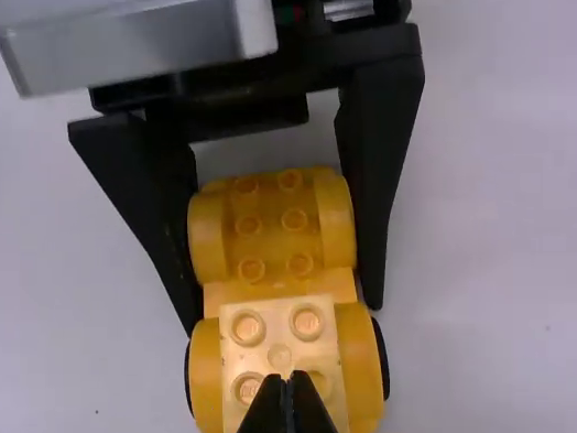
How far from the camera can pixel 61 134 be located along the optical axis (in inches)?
8.43

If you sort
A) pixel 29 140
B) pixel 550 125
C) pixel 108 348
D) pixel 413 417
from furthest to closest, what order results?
pixel 29 140 > pixel 550 125 > pixel 108 348 > pixel 413 417

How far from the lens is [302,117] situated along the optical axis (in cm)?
16.5

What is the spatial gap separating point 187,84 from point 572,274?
0.15 meters

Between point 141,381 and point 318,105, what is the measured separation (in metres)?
0.14

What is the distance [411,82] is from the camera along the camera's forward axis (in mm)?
116

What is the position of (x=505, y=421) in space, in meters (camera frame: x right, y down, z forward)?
(0.071, 0.067, 0.137)

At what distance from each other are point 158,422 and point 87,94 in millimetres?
168

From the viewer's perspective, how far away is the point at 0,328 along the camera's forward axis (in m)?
0.17

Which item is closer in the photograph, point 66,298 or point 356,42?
point 356,42

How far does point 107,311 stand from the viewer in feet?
0.55

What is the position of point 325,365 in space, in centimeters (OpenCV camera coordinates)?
(1.0, 4.0, 11.5)

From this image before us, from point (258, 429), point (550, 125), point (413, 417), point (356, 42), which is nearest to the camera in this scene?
point (258, 429)

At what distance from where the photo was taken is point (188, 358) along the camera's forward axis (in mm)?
124

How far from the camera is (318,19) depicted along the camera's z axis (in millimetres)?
119

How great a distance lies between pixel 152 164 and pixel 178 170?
0.067 feet

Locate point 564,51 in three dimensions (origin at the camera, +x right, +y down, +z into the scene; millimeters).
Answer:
(133, -80, 212)

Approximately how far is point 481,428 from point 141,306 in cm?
12.9

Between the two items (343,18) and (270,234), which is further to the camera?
(270,234)

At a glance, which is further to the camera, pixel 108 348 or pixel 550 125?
pixel 550 125

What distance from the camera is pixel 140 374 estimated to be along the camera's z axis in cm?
15.4

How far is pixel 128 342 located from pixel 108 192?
0.07 metres

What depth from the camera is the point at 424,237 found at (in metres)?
0.17
